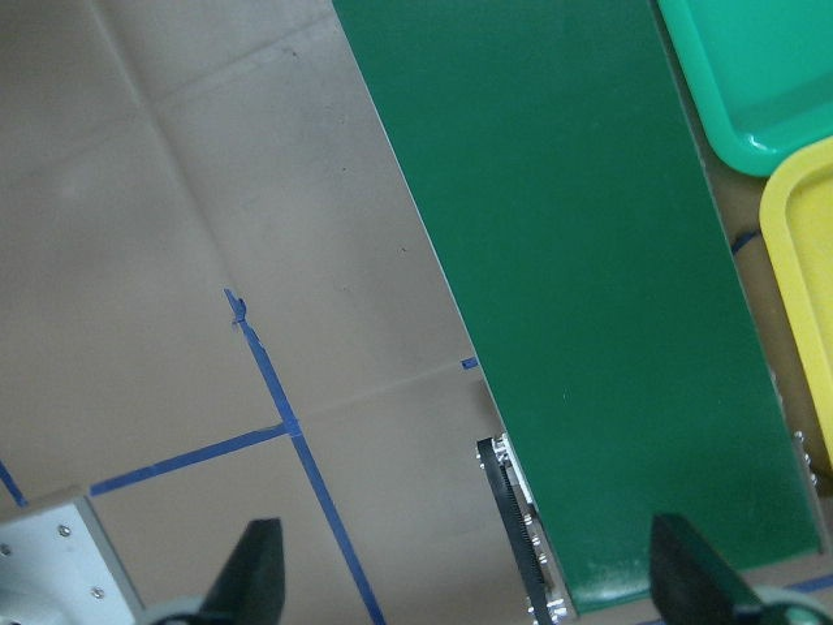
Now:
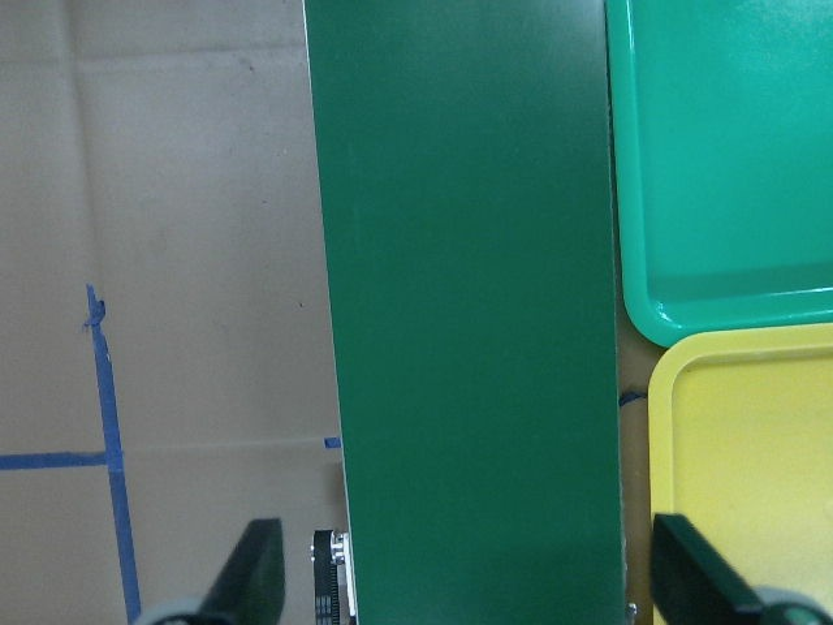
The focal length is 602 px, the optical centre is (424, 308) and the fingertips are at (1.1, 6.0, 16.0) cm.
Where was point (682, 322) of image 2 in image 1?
[777, 145]
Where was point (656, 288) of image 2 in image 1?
[740, 120]
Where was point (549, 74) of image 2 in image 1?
out of view
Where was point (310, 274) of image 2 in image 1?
[403, 219]
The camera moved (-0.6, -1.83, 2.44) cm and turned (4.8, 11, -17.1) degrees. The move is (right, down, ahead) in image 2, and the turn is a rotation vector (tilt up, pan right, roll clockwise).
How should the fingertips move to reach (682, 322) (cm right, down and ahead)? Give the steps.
In image 1: (777, 145)
Lens distortion: small
With the camera's turn undone = (777, 145) rotated by (-4.8, -11, 17.1) degrees = (655, 293)
Shift in y = 293 − 322 = -29 px
Pixels from centre = 293 − 308 = -15 px
Depth = (focal length × move down − pixels from centre × move ahead) / shift = (602 × (-1.83) − (-15) × 2.44) / (-29) = (-1101.66 − (-36.6)) / (-29) = -1065.06 / (-29) = 36.7 cm
Right of the camera = (x − centre x) × depth / focal length = (682 − 424) × 36.7 / 602 = 15.7 cm
Down from the camera = (y − centre y) × depth / focal length = (322 − 308) × 36.7 / 602 = 0.9 cm
Offset = (right, down, depth) − fingertips = (15.7, 0.9, 36.7) − (1.1, 6.0, 16.0) = (14.6, -5.1, 20.7) cm
Would closing now pinch that exact spot? no
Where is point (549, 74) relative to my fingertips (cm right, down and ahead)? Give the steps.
In image 1: out of view, so can't triangulate
Depth by eye ≈ 29.9 cm
Right of the camera = (x − centre x) × depth / focal length = (549 − 424) × 29.9 / 602 = 6.2 cm
Down from the camera = (y − centre y) × depth / focal length = (74 − 308) × 29.9 / 602 = -11.6 cm
Offset = (right, down, depth) − fingertips = (6.2, -11.6, 29.9) − (1.1, 6.0, 16.0) = (5.1, -17.6, 13.9) cm
Would closing now pinch that exact spot? no
